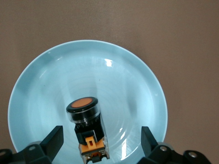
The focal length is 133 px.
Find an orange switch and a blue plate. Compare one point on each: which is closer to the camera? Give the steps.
Orange switch: at (87, 130), depth ≈ 13.9 cm
Blue plate: at (102, 68), depth ≈ 16.3 cm
Comparison: 13.9 < 16.3
Closer: orange switch
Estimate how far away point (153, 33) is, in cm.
16.9
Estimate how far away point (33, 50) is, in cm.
16.5
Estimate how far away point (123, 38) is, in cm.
16.8
